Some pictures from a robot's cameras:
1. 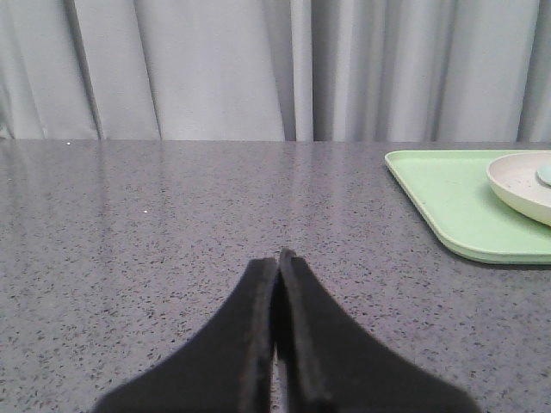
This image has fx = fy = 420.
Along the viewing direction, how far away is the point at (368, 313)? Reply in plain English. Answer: Maybe 258 mm.
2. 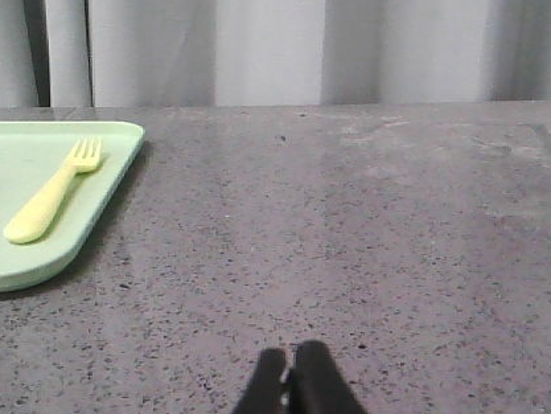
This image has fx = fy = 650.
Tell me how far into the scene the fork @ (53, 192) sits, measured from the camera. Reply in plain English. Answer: About 416 mm from the camera.
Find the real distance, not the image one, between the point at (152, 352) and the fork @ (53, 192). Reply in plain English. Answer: That's roughly 180 mm.
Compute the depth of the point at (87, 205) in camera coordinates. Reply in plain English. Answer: Approximately 415 mm.
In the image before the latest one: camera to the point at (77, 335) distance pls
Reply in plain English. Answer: It's 242 mm away.
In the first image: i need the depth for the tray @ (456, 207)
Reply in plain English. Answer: 403 mm.
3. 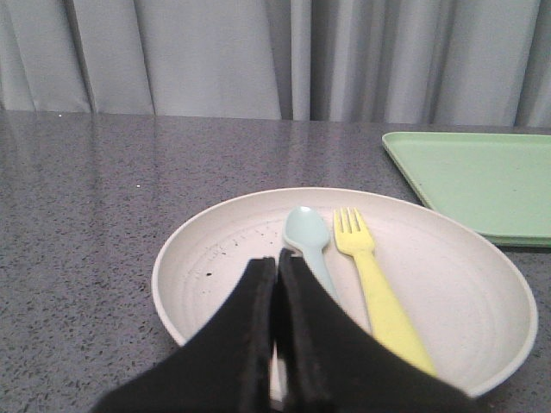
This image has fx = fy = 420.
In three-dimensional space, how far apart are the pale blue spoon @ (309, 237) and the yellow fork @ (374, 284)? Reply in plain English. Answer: About 62 mm, straight-line.
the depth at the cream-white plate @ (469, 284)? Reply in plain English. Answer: 257 mm from the camera.
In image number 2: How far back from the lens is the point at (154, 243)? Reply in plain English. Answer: Looks like 374 mm.
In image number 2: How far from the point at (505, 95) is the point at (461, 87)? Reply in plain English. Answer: Estimated: 49 mm.
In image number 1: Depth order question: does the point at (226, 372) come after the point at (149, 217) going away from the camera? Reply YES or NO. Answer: NO.
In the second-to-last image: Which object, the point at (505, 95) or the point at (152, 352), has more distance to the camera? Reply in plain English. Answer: The point at (505, 95) is deeper.
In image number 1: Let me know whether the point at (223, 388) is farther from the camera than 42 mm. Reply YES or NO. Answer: YES.
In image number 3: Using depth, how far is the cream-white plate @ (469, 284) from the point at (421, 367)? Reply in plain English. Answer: Around 83 mm, point to point.
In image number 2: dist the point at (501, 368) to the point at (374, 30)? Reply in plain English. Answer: It comes to 471 mm.
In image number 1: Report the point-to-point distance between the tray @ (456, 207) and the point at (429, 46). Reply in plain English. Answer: The distance is about 315 mm.
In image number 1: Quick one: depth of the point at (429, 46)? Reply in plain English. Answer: Somewhere near 617 mm.
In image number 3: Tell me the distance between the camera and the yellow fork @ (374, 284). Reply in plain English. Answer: Roughly 250 mm.
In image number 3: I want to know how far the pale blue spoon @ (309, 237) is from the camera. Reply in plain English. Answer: Somewhere near 295 mm.
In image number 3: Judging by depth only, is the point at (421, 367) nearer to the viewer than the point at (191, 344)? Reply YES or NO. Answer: NO.
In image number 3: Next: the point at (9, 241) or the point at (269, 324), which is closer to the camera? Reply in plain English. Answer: The point at (269, 324) is closer.
